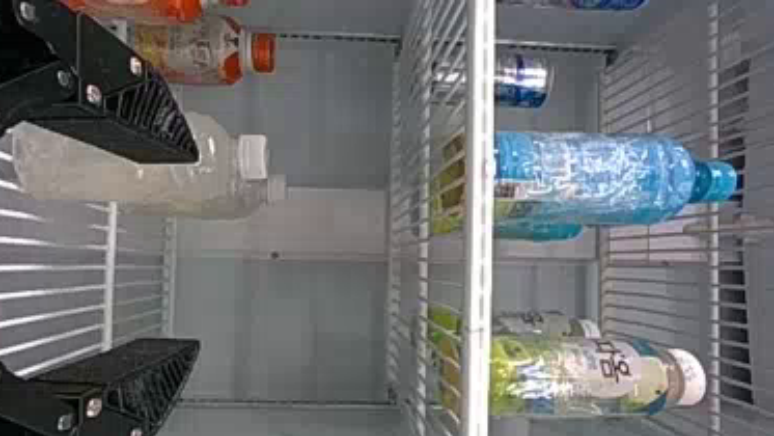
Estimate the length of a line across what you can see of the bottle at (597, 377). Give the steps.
Real size: about 5.2 cm
Edges: (597, 339), (597, 416)
Size in the image = 416 - 339 = 77 px
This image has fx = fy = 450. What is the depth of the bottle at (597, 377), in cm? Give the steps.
Depth = focal length * real size / size in the image = 450 * 5.2 / 77 = 30.4 cm
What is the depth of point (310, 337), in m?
0.58
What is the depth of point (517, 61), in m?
0.45
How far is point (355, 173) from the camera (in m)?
0.59
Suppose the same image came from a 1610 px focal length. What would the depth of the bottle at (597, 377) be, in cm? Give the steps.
Depth = focal length * real size / size in the image = 1610 * 5.2 / 77 = 108.7 cm
